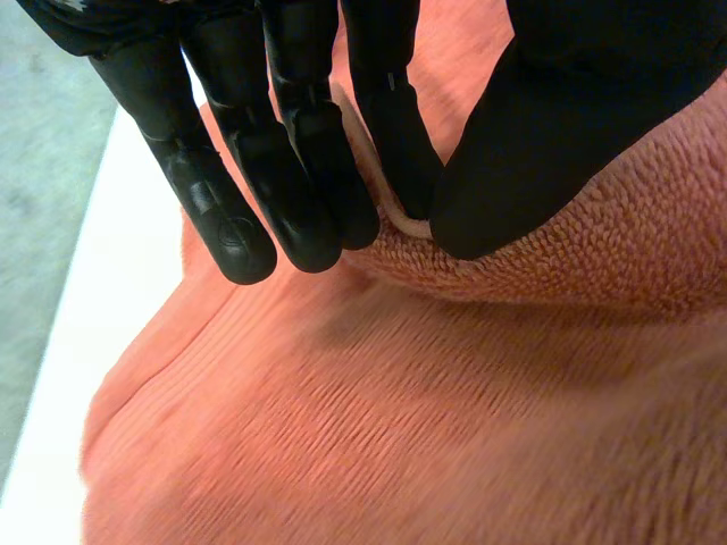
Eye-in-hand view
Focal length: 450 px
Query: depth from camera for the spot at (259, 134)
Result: 13.0 centimeters
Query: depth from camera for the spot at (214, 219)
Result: 11.9 centimeters
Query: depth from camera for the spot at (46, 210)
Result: 56.5 centimeters
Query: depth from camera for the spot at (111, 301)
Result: 41.6 centimeters
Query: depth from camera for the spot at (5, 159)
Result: 54.6 centimeters
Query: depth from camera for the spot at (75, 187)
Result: 60.0 centimeters
